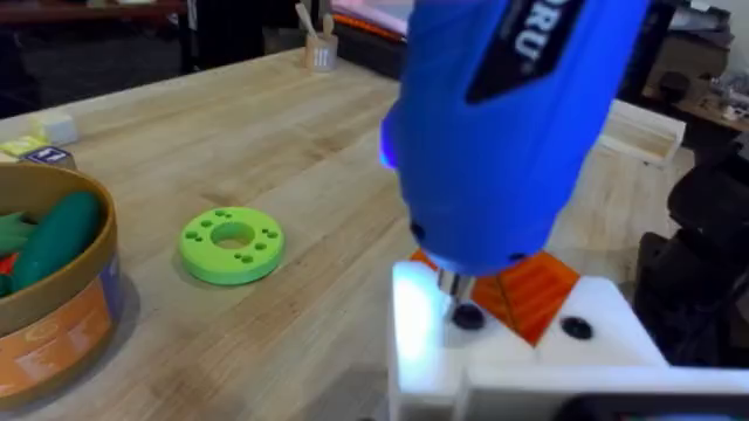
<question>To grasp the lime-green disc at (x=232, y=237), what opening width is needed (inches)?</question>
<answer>3.4</answer>
